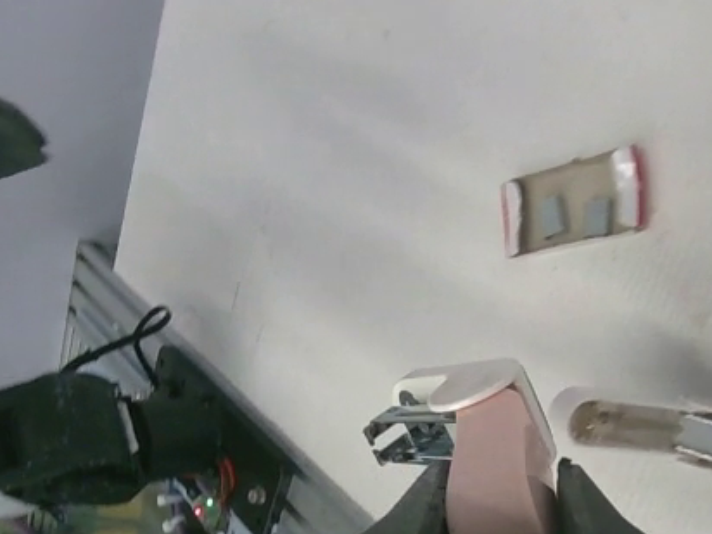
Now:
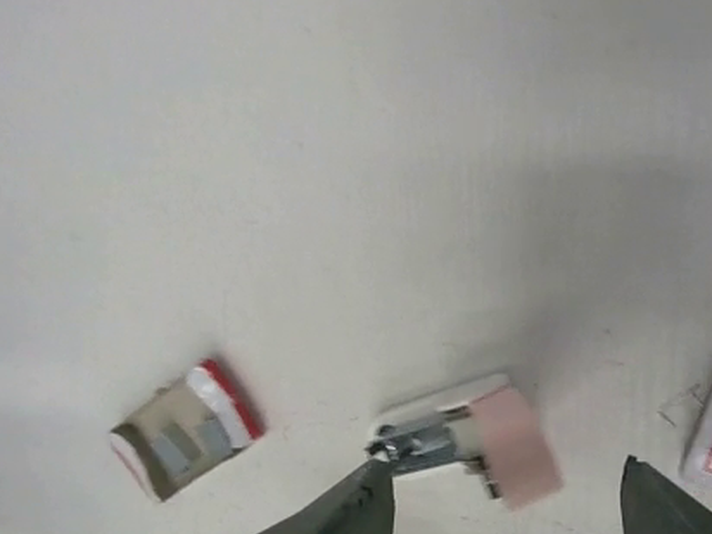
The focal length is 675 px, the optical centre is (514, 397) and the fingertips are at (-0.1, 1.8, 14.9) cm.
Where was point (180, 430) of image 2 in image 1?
[564, 203]
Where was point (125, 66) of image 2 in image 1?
out of view
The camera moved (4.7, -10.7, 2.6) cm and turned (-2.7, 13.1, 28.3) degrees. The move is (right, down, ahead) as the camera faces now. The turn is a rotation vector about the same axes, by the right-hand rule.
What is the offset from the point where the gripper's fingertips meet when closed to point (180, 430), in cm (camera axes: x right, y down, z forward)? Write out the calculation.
In image 1: (564, 203)
Lens distortion: small
Corrected for the turn = (564, 203) rotated by (2.7, -13.1, -28.3) degrees = (304, 202)
Shift in y = 202 − 430 = -228 px
Pixels from centre = 202 − 397 = -195 px
Depth = (focal length × move down − pixels from centre × move ahead) / shift = (675 × (-10.7) − (-195) × 2.6) / (-228) = (-7222.5 − (-507)) / (-228) = -6715.5 / (-228) = 29.5 cm
Right of the camera ≈ -14.8 cm
Down from the camera ≈ 1.5 cm
Offset = (right, down, depth) − fingertips = (-14.8, 1.5, 29.5) − (-0.1, 1.8, 14.9) = (-14.7, -0.3, 14.6) cm
Between the fingers? no
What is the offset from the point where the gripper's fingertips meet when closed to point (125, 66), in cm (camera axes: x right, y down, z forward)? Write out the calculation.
In image 1: out of view, so can't triangulate
Depth ≈ 24.2 cm
Right of the camera ≈ -14.1 cm
Down from the camera ≈ -12.0 cm
Offset = (right, down, depth) − fingertips = (-14.1, -12.0, 24.2) − (-0.1, 1.8, 14.9) = (-14.0, -13.8, 9.3) cm
Between the fingers? no
